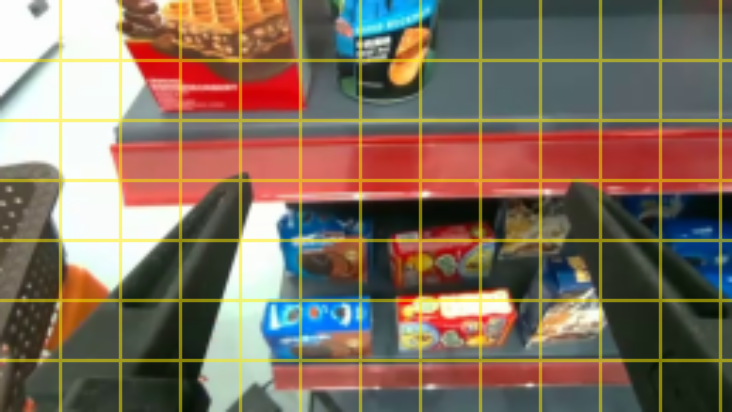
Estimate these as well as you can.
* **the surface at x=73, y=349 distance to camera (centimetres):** 7.0
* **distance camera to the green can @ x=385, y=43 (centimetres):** 23.7
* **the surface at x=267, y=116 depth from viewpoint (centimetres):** 25.9
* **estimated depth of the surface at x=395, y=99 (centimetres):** 26.2
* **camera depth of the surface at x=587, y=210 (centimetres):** 11.4
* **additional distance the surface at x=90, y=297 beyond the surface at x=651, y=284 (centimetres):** 26.1
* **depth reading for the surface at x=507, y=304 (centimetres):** 49.6
